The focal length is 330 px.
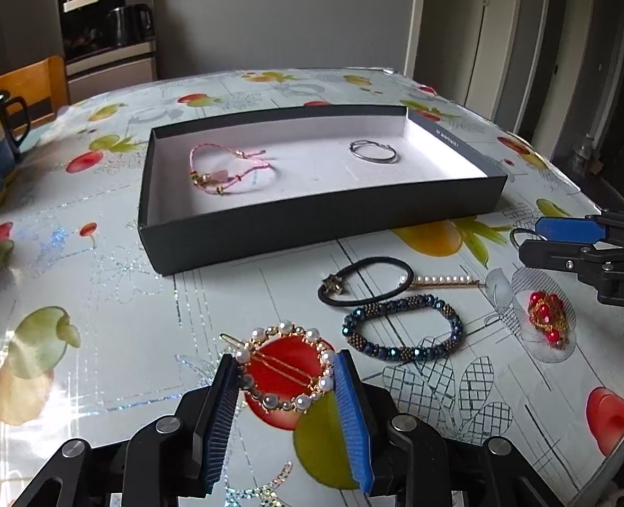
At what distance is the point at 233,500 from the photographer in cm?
10.5

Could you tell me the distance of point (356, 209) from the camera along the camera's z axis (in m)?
0.22

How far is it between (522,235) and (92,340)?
1.142ft

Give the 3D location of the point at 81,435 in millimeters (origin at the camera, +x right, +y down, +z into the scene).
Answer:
(-114, 88, 113)

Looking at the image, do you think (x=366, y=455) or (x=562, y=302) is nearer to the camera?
(x=366, y=455)

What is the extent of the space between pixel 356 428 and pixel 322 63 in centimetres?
168.6

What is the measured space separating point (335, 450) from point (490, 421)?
85 millimetres

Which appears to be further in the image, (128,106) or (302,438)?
(128,106)

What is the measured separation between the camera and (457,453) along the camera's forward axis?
64mm

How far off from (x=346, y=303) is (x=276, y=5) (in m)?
1.52

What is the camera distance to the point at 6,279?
0.18m

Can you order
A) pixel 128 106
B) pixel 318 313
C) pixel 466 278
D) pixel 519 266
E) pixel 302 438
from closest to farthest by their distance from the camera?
1. pixel 302 438
2. pixel 318 313
3. pixel 466 278
4. pixel 519 266
5. pixel 128 106

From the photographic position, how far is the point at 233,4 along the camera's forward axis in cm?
108.9

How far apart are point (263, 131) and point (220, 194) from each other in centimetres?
10.5

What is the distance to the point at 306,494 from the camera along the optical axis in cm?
11.0

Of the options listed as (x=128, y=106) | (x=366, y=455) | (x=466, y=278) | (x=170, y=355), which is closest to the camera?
(x=366, y=455)

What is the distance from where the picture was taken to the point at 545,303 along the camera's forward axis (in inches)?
7.08

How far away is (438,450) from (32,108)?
2.901 feet

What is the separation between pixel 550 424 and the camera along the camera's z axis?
0.432ft

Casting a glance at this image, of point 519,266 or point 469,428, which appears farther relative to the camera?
point 519,266

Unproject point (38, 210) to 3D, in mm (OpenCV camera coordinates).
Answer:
(-276, -53, 245)

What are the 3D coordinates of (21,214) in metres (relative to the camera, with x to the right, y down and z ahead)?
(-0.301, -0.050, 0.239)

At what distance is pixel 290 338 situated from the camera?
12.5cm
